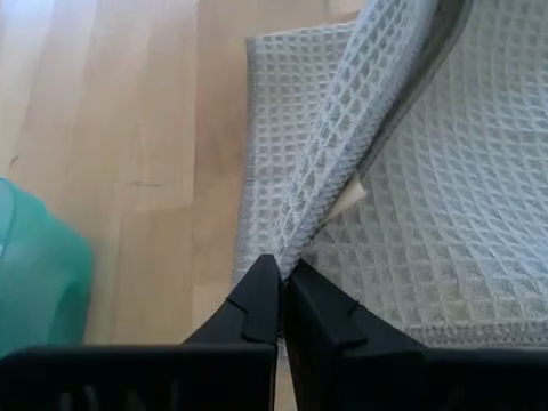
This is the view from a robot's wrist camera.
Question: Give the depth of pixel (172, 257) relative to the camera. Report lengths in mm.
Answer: Roughly 205 millimeters from the viewpoint.

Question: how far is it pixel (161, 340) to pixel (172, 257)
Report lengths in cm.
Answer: Estimated: 4.5 centimeters.

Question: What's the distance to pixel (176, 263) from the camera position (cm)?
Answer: Maybe 20.3 centimeters.

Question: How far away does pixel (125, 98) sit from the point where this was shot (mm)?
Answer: I'd say 262 millimeters.

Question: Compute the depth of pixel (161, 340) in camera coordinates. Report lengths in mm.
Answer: Close to 187 millimeters.

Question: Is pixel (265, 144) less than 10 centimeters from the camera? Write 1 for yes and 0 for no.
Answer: 0

